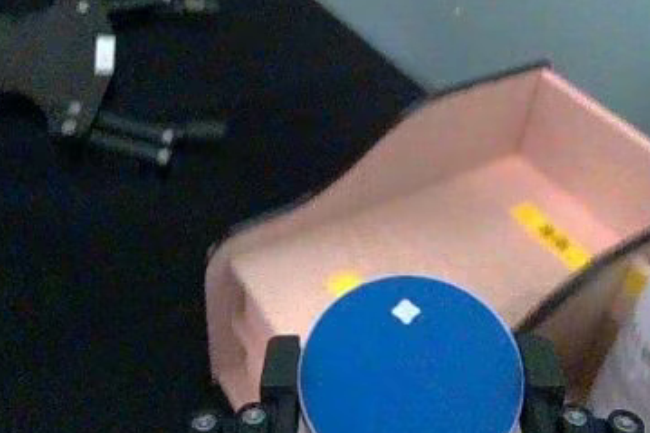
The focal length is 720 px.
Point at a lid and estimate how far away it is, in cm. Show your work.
Pixel: (410, 365)
Endpoints: (299, 381), (522, 381)
Apparent span = 522 − 299 = 223 px
Real span ≈ 4.6 cm
Depth = focal length × real span / apparent span = 720 × 4.6 / 223 = 14.9 cm
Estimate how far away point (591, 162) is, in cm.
35.0
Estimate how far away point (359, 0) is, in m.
0.65
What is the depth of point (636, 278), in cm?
27.5
